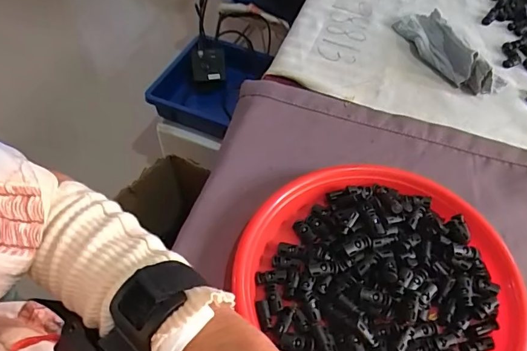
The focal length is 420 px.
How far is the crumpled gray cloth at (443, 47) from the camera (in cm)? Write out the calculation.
Edge pixels: (410, 15), (488, 93)
Physical size ≈ 15.3 cm
Size in pixels = sqrt((488 - 410)^2 + (93 - 15)^2) = 110 px
Distance from the camera = focal length * physical size / size in pixels = 420 * 15.3 / 110 = 58.4 cm
